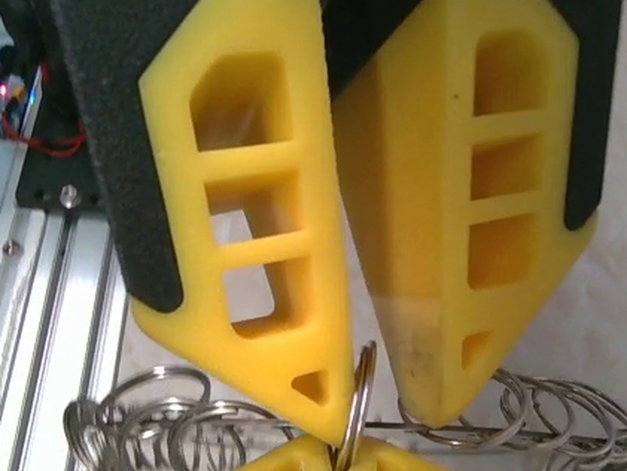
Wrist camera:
Which is closer to the camera if you compare pixel <34, 106> and pixel <273, 91>? Reply in plain English.
Looks like pixel <273, 91>.

Distance, pixel <612, 243> to pixel <283, 459>? A rough figure will do. Reply in plain English.
Roughly 46 cm in a straight line.

Checking: how far is pixel <612, 243> from my camera right now? A rough figure will do. Reply in plain English.
47 cm or so.

From pixel <34, 106>, how far is pixel <273, 91>? A rough figure will do. Reply in plain English.
That's roughly 41 cm.

Please verify whether the lens is less than 5 cm from pixel <283, 459>.
Nope.

Is pixel <449, 397> less than 17 cm away from where the picture was taken?
Yep.

How far is pixel <390, 288> away from pixel <449, 397>? A rough figure will do. Reply in plain English.
Roughly 2 cm.

In this picture, how far from the camera is pixel <390, 288>? A rough figure will do. Reply in plain English.
I'd say 10 cm.

